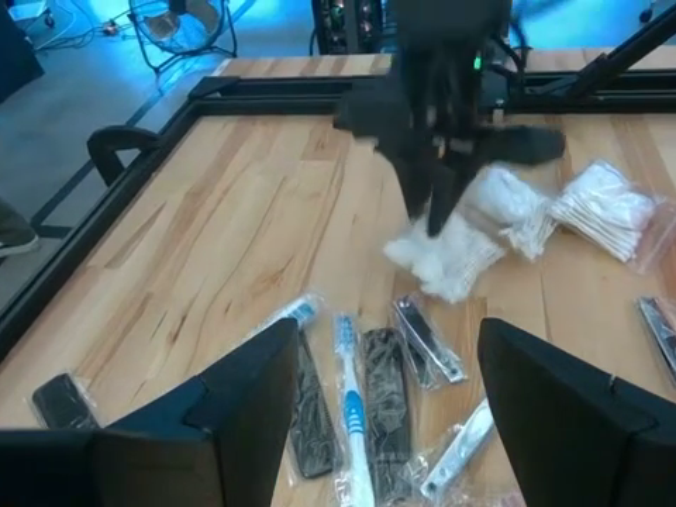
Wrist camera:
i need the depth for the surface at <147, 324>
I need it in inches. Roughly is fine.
16 inches
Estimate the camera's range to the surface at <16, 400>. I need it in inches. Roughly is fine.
15 inches
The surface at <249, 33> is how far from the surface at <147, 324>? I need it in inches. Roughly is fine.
126 inches
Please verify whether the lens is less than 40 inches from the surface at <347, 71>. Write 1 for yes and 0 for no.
1
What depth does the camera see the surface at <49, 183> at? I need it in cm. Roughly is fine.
223 centimetres
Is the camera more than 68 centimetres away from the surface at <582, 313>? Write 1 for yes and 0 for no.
0
